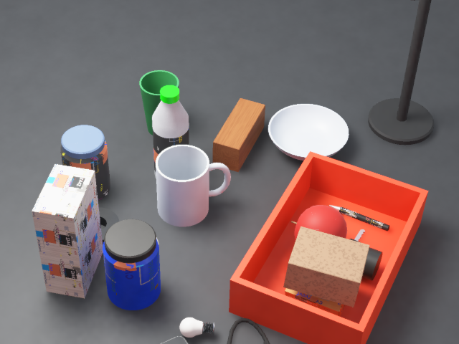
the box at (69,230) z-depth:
128 centimeters.
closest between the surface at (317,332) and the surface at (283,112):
The surface at (317,332).
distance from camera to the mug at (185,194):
144 centimeters.
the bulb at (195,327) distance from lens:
132 centimeters.
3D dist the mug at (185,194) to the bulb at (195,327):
22 centimeters.
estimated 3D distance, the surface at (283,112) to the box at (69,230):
52 centimeters.
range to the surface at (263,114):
163 centimeters.
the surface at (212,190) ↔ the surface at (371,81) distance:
44 centimeters.
